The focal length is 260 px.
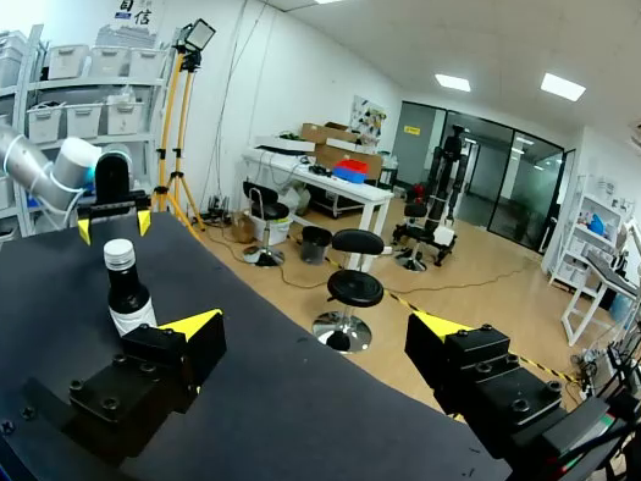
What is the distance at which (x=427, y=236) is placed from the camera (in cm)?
225.2

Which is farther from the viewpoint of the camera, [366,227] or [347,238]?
[366,227]

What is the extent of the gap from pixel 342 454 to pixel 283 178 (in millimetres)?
2356

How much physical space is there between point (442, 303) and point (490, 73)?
2600mm

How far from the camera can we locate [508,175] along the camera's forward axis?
3098 millimetres

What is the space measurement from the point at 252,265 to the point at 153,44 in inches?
77.81

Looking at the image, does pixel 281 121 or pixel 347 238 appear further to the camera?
pixel 281 121

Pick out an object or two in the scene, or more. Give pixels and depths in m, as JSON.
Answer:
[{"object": "bottle", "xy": [127, 293], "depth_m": 0.235}]

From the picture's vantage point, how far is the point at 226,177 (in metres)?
2.335

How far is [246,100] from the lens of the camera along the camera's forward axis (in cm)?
210.8

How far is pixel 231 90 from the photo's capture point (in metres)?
1.953

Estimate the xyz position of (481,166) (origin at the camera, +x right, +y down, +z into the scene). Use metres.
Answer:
(2.549, -1.151, 3.373)

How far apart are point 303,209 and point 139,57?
87.57 inches

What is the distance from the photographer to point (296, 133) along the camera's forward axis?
8.898 ft

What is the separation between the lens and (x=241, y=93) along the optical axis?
2.034 metres

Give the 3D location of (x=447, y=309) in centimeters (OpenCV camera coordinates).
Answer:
(94.5, 51.9, 170.8)

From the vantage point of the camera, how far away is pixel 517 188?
305.6cm

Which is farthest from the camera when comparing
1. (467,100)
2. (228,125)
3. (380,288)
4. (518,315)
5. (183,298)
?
(467,100)
